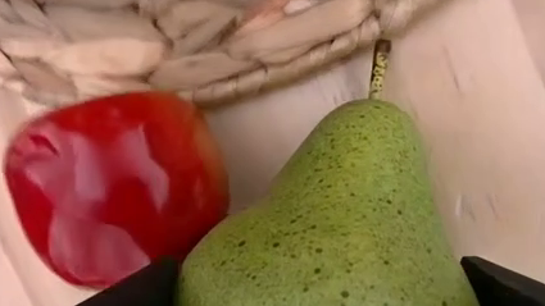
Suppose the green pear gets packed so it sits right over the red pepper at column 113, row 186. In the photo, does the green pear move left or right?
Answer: left
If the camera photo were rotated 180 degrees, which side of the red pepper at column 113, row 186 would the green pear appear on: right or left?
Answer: left
